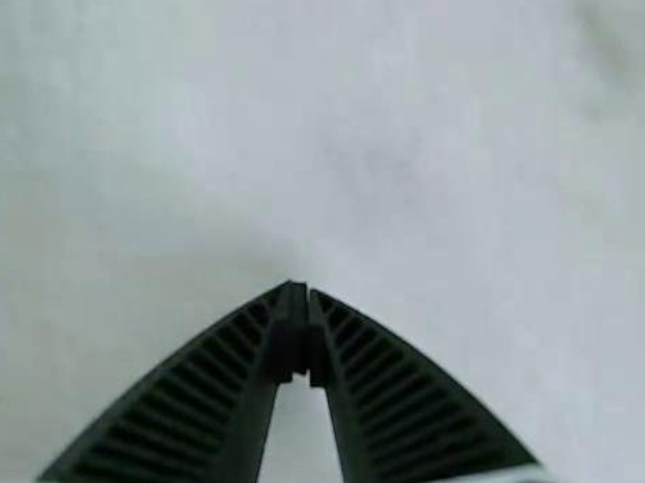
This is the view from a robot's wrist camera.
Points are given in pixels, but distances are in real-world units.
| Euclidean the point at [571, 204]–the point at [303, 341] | 2.5 inches |
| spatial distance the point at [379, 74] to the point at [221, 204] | 1.8 inches |
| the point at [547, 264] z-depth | 5.2 inches |
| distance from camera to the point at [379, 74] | 5.2 inches |
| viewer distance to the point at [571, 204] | 5.1 inches |
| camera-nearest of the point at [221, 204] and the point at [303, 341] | the point at [303, 341] |
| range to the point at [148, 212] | 5.6 inches |
